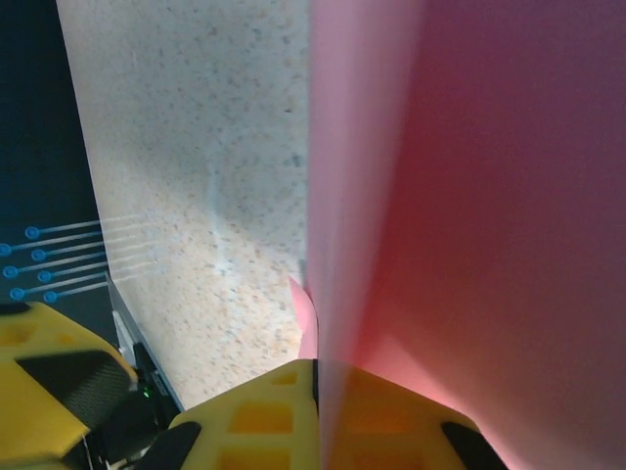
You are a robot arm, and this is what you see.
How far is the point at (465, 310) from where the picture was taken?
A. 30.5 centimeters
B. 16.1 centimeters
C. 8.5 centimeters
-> C
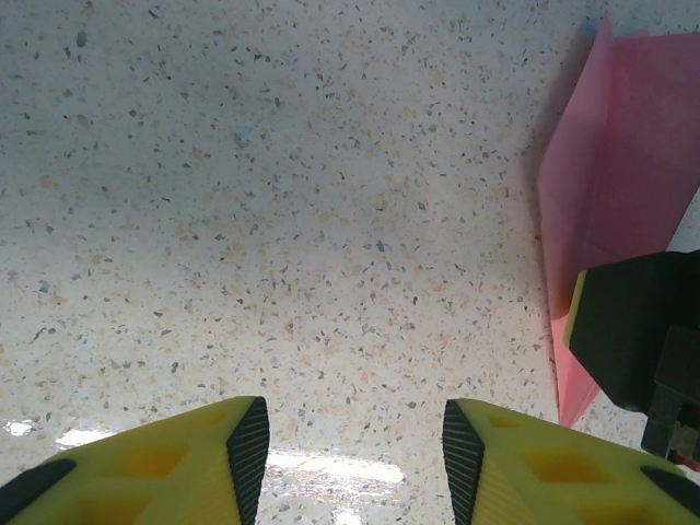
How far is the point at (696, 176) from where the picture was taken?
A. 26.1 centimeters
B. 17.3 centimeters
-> B
